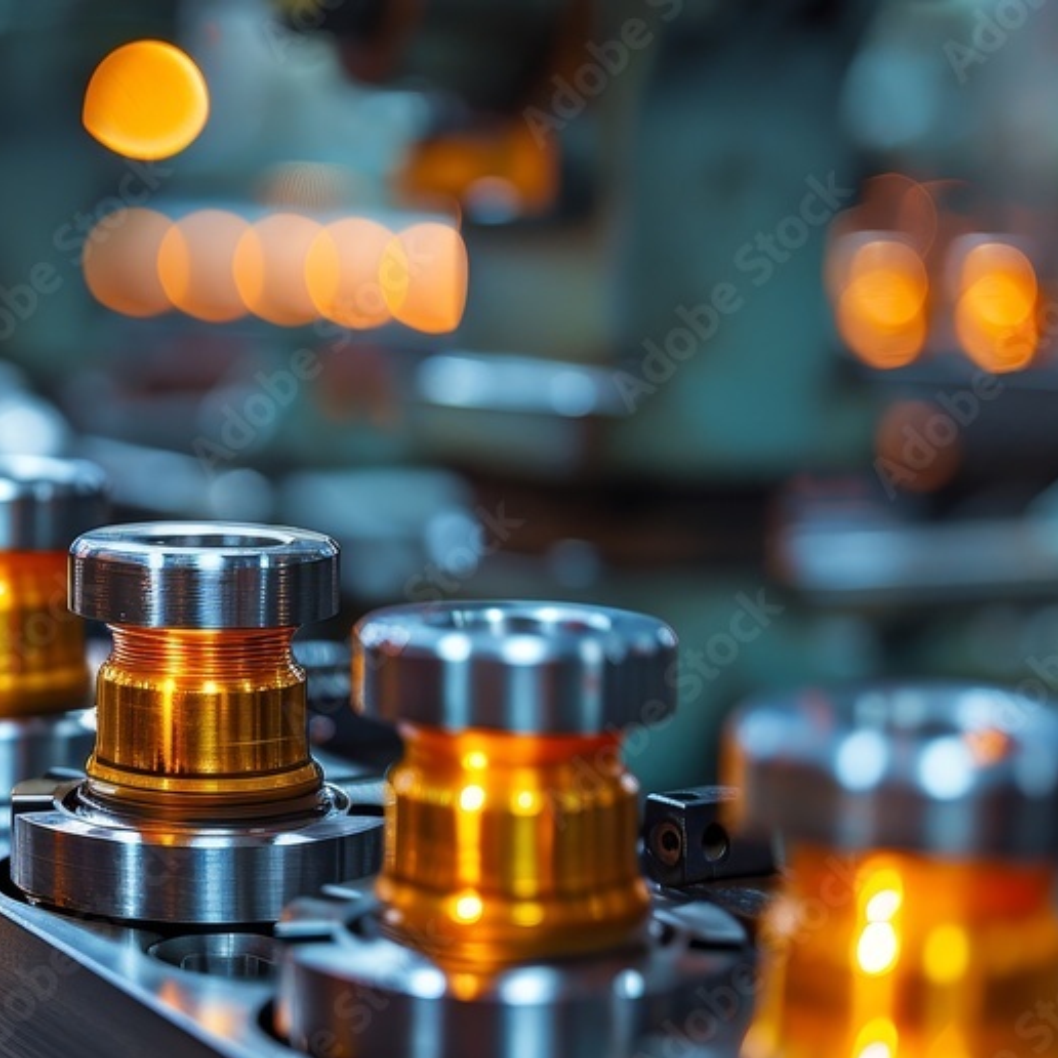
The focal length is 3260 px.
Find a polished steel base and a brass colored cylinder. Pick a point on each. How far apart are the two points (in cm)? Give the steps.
Polished steel base: at (482, 1009), depth ~ 38.1 cm
Brass colored cylinder: at (915, 999), depth ~ 34.0 cm
Offset in the image plane ~ 4.1 cm
Depth offset = 38.1 - 34.0 = 4.1 cm
Straight-line distance = sqrt(offset in the image plane**2 + depth offset**2) = sqrt(4.1**2 + 4.1**2) = 5.8 cm
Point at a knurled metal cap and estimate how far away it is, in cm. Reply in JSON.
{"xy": [927, 769], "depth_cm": 32.8}
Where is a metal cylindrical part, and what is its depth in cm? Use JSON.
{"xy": [919, 911], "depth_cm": 33.9}
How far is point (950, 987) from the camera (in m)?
0.338
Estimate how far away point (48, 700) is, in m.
0.554
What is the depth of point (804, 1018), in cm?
34.9
